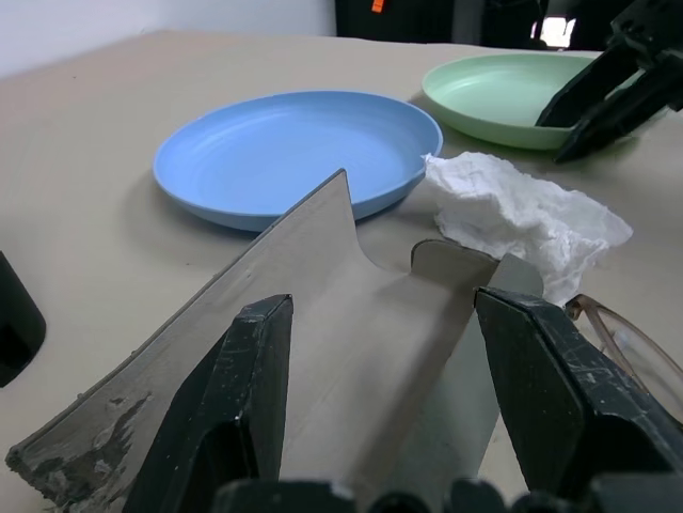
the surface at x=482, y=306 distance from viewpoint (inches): 4
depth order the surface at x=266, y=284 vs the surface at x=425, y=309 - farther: surface at x=425, y=309
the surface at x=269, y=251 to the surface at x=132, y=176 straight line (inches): 8
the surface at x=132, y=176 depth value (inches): 12
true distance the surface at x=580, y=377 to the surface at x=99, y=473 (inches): 4
